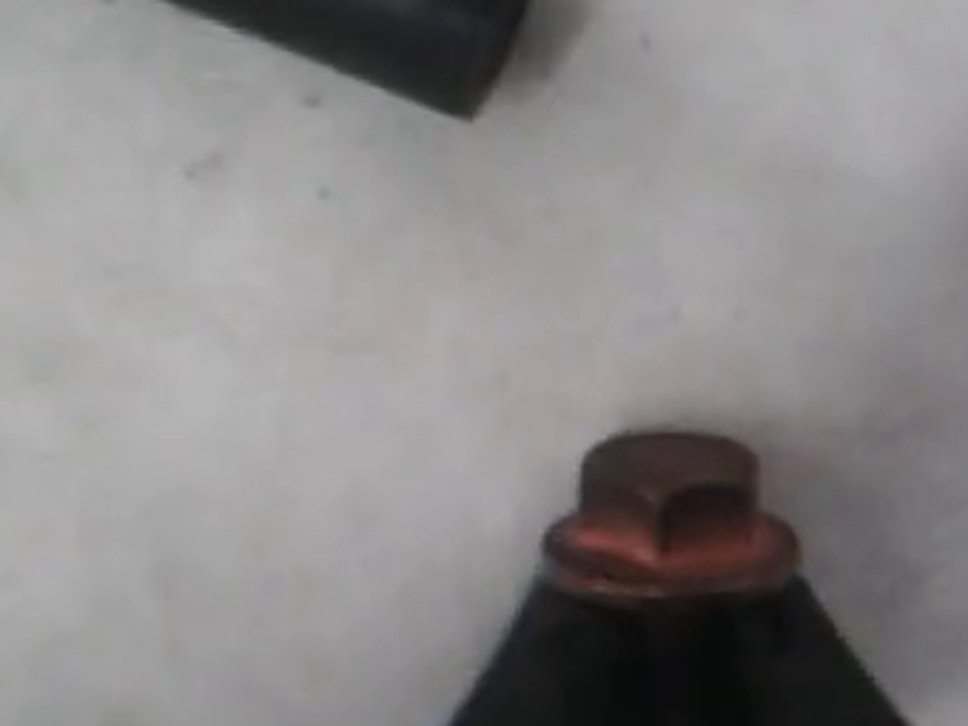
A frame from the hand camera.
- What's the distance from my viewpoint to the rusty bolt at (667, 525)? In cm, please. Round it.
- 10 cm.
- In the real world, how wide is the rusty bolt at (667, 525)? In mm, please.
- 16 mm.
